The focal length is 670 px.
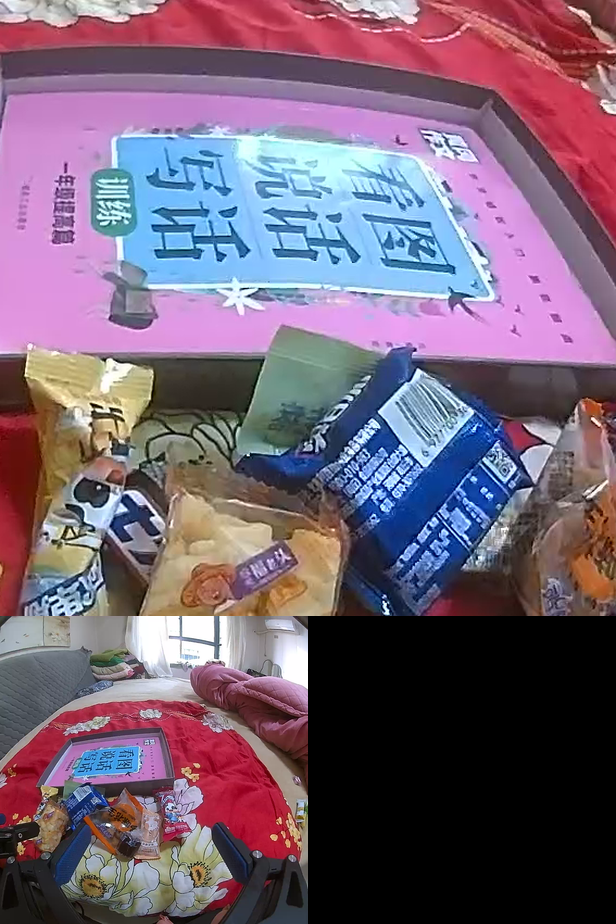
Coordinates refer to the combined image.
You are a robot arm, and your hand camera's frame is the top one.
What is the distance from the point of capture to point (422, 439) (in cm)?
18.6

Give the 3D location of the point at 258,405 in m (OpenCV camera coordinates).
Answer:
(-0.014, 0.028, 0.191)

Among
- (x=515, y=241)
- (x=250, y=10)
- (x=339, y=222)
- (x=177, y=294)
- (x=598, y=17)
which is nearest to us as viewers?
(x=177, y=294)

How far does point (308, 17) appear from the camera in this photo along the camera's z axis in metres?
0.469

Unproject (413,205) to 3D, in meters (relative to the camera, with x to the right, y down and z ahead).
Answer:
(0.055, -0.055, 0.344)

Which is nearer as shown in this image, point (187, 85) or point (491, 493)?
point (491, 493)

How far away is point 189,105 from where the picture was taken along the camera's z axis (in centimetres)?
36.2

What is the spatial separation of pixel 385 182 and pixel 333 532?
0.230 m

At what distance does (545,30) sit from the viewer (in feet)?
1.860

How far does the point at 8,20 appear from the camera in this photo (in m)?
0.399

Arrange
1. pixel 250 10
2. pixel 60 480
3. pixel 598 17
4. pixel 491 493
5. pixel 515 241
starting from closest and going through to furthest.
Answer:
pixel 60 480, pixel 491 493, pixel 515 241, pixel 250 10, pixel 598 17

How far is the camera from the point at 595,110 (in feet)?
1.688

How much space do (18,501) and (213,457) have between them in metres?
0.065

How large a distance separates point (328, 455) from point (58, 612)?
8.3cm

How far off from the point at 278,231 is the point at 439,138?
159mm

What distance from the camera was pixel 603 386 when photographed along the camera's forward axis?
26.2 cm

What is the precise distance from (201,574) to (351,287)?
0.160m

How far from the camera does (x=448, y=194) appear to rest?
36.0cm

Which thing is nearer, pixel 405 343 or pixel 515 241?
pixel 405 343

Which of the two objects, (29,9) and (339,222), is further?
(29,9)

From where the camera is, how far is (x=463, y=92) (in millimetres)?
411

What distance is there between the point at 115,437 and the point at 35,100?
24.4cm

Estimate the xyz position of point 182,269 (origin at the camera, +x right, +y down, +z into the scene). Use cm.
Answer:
(-5.0, -1.6, 26.9)
